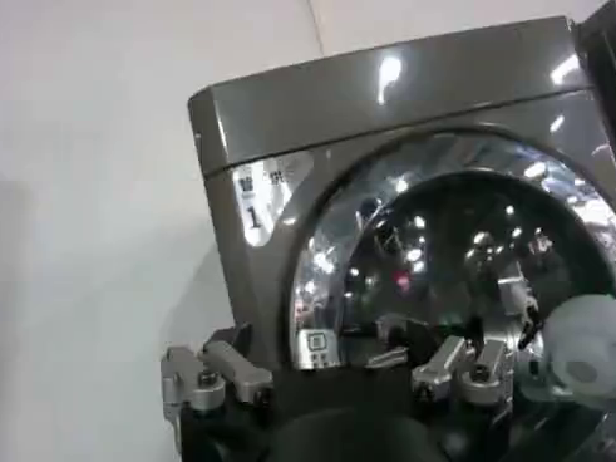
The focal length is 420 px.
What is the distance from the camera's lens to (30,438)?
1197mm

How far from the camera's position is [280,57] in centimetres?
145.5

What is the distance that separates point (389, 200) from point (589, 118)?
384 mm

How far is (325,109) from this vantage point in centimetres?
61.0

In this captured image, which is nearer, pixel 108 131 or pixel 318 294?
pixel 318 294

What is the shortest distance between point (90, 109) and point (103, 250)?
1.533ft

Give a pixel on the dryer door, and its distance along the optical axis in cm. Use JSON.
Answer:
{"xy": [464, 239], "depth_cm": 63.1}

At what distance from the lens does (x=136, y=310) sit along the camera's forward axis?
50.44 inches

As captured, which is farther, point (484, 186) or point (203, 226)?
point (203, 226)

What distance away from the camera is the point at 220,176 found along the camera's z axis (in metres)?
0.615

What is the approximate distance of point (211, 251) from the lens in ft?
4.371

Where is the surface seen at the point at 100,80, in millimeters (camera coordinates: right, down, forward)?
(-687, -498, 1372)

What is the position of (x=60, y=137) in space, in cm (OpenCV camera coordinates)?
(-79.7, -30.1, 133.2)

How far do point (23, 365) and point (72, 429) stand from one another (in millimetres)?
239

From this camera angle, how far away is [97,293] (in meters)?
1.276

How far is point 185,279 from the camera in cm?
131.1

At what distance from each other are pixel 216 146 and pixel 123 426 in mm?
1023
